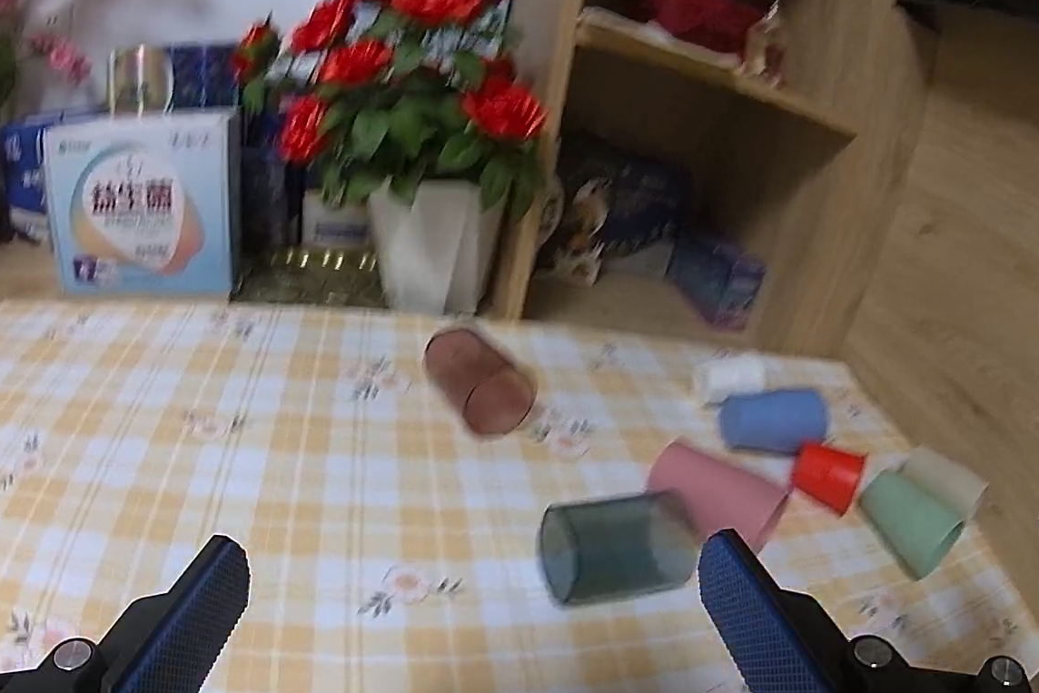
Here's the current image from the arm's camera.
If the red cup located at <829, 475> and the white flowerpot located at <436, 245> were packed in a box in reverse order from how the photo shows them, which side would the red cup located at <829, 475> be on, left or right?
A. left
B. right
A. left

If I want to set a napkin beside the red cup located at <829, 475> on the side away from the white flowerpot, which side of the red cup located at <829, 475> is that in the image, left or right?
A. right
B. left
A. right

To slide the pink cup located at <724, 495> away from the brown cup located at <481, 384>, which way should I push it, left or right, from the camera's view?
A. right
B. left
A. right

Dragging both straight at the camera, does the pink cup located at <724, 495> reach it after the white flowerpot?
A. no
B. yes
A. no

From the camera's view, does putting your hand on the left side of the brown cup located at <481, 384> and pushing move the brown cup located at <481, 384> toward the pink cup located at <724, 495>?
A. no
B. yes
B. yes

